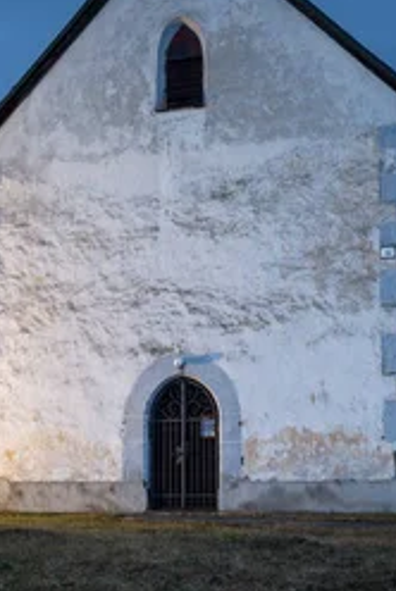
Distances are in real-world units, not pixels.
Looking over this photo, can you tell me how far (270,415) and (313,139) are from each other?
3730 mm

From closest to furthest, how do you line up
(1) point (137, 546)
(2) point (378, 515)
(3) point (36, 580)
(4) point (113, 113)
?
(3) point (36, 580) → (1) point (137, 546) → (2) point (378, 515) → (4) point (113, 113)

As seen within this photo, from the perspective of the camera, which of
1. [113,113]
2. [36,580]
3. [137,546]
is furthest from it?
[113,113]

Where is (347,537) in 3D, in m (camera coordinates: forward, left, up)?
(11.56, -1.36, -2.20)

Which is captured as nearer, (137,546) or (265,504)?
(137,546)

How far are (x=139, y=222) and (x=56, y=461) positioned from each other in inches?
140

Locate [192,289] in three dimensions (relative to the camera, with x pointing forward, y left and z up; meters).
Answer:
(17.17, 0.08, 0.09)

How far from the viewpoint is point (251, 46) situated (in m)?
17.4

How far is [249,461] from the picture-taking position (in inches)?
654

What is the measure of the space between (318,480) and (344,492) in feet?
1.24

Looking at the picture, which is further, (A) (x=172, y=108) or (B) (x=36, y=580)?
(A) (x=172, y=108)

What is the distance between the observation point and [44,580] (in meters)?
8.01

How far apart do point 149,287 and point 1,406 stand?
2.86 metres

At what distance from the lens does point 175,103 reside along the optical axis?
58.8 feet

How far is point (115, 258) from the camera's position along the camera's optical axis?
17699 millimetres

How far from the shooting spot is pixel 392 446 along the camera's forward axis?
52.2 feet

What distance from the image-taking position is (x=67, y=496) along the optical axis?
1762cm

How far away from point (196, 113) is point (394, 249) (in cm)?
349

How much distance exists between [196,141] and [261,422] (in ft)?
13.2

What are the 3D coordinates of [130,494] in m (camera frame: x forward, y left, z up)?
(17.30, 0.93, -2.72)

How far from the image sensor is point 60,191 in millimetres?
18316

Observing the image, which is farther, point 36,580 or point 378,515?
point 378,515

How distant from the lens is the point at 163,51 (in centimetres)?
1804
